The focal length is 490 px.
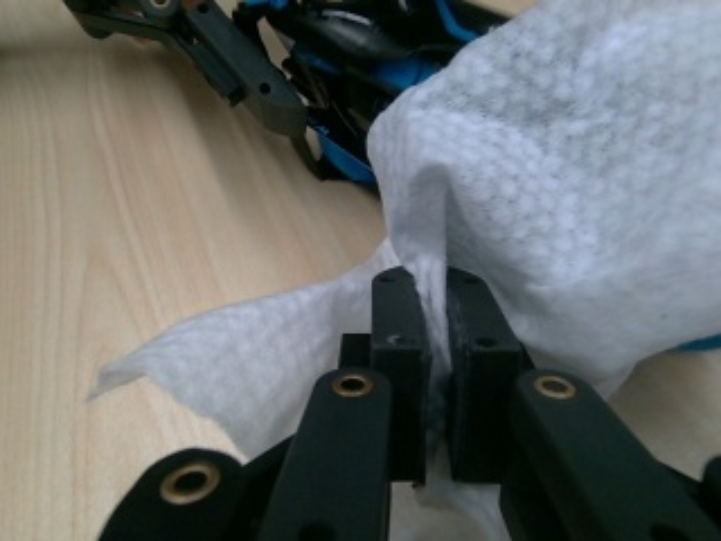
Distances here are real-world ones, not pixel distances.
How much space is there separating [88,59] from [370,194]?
0.189 meters

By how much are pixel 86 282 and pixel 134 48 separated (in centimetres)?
15.8

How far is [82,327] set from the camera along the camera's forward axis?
0.155m

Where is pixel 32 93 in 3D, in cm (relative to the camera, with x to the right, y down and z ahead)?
(-16.1, -8.7, 24.5)

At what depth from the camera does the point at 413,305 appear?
0.083m

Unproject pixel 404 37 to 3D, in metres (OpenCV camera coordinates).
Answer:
(0.011, -0.058, 0.122)

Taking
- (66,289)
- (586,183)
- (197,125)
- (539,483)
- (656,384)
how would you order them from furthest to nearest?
(197,125) > (66,289) > (656,384) > (586,183) > (539,483)

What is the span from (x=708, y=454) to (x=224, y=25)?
0.162 meters

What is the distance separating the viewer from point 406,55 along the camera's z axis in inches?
4.71

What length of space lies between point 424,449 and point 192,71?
0.226 metres

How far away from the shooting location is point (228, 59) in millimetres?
134

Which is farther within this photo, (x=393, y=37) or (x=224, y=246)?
(x=224, y=246)

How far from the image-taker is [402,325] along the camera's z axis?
0.077 meters

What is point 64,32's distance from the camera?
0.282 meters

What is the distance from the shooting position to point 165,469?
0.058m

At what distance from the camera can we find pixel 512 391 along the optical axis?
0.223 feet

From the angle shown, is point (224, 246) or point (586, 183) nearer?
point (586, 183)
